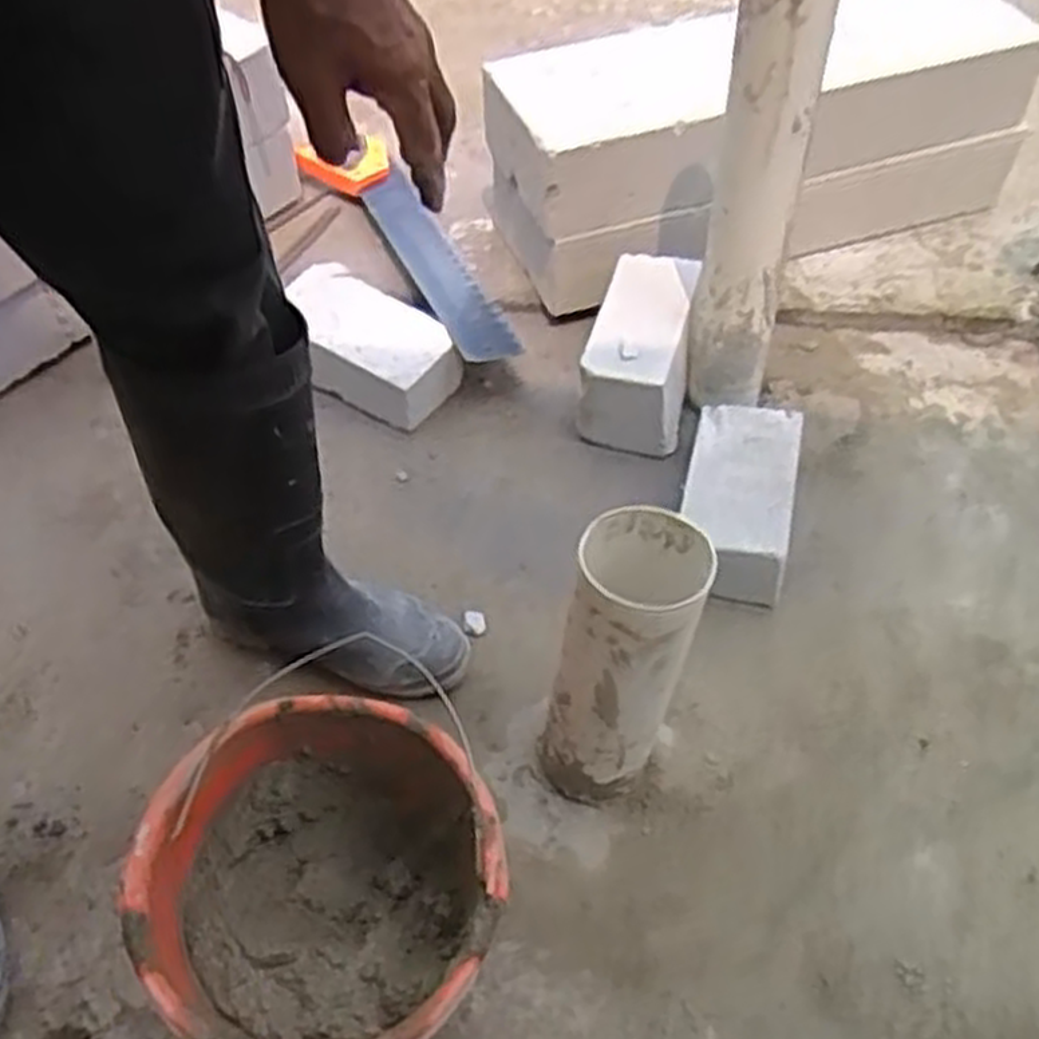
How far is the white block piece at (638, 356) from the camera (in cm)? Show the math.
Edge pixels: (647, 254), (623, 452)
Physical size ≈ 21.1 cm
Size in the image = √((647 − 623)² + (452 − 254)²) = 199 px
Focal length ≈ 1060 px
Depth = focal length × physical size / size in the image = 1060 × 21.1 / 199 = 112.4 cm
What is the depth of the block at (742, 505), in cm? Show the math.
Edge pixels: (750, 405), (726, 600)
Physical size ≈ 19.0 cm
Size in the image = √((750 − 726)² + (600 − 405)²) = 196 px
Depth = focal length × physical size / size in the image = 1060 × 19.0 / 196 = 102.8 cm
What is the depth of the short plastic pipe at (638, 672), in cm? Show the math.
Edge pixels: (664, 507), (567, 797)
Physical size ≈ 22.9 cm
Size in the image = √((664 − 567)² + (797 − 507)²) = 306 px
Depth = focal length × physical size / size in the image = 1060 × 22.9 / 306 = 79.3 cm
